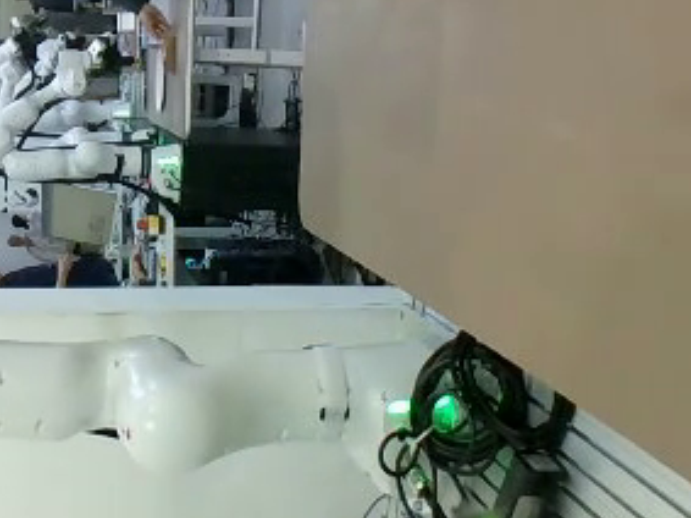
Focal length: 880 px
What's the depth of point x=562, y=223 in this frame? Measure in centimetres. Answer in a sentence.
The range from the camera to point x=562, y=223 is 59.5 centimetres.
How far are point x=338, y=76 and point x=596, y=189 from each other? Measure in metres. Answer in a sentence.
distance from point x=338, y=76 to point x=596, y=189 is roughly 0.520 metres
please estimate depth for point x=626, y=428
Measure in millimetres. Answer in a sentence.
In this image, the depth of point x=626, y=428 is roughly 523 millimetres.
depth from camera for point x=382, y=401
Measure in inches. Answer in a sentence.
The camera sees point x=382, y=401 at a depth of 39.0 inches.
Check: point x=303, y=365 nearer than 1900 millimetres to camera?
yes
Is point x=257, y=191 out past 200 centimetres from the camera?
yes
